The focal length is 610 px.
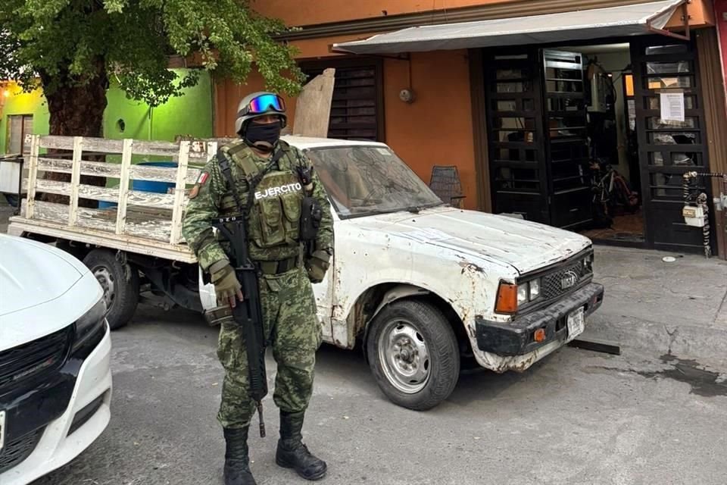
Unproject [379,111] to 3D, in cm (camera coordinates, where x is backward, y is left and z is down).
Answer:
(-962, -26, -208)

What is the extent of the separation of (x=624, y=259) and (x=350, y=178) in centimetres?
440

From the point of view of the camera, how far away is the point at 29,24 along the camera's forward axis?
6.96 m

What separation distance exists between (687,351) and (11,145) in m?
15.9

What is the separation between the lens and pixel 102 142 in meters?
5.61

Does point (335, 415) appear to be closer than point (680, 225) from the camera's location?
Yes

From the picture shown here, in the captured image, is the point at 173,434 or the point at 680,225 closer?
the point at 173,434

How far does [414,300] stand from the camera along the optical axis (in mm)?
3973

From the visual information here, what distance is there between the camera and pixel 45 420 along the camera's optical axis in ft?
8.53

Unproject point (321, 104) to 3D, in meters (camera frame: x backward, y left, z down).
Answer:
(-7.71, 0.53, -1.76)

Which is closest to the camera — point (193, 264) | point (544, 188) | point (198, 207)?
point (198, 207)

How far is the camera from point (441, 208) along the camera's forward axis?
5016mm

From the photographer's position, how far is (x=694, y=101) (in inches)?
287

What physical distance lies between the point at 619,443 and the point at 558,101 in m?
6.35

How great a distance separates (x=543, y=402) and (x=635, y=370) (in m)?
1.07

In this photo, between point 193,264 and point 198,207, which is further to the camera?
point 193,264

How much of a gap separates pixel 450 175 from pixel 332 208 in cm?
481

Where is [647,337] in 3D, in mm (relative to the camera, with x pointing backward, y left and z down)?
(-5184, -2423, 812)

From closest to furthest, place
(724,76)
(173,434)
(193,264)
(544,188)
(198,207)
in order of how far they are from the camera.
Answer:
(198,207)
(173,434)
(193,264)
(724,76)
(544,188)

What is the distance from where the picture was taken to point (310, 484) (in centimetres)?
311

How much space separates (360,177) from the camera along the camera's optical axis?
15.9 feet

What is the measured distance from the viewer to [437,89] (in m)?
9.07

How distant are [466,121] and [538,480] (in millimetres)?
6540
